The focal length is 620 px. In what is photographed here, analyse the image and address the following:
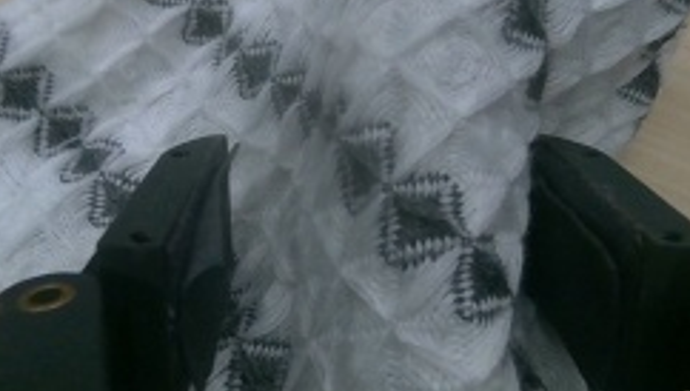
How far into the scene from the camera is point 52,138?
4.03 inches

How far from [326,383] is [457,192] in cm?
2.6

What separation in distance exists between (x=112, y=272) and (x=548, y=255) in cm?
5.5

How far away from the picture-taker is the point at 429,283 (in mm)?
67

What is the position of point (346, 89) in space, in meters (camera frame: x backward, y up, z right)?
(-0.075, 0.013, 0.000)

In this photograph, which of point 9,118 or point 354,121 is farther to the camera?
point 9,118

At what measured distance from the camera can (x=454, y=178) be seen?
0.225ft

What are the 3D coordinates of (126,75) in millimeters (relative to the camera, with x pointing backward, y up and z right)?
(-109, 22, -39)

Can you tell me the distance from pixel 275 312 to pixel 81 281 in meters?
0.034

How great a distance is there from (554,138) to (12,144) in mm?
87

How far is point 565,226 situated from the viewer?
8.0 centimetres

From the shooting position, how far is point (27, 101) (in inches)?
4.09

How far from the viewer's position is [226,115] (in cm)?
10.2

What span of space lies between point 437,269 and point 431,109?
0.018 metres

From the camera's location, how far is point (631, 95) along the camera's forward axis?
98mm

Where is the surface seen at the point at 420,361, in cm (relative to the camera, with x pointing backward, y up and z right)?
(-6.7, -1.7, 0.8)

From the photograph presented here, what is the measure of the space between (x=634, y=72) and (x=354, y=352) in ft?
0.195

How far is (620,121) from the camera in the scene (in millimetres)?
101

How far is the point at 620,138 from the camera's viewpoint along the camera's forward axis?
0.342ft

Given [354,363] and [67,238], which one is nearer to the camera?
[354,363]
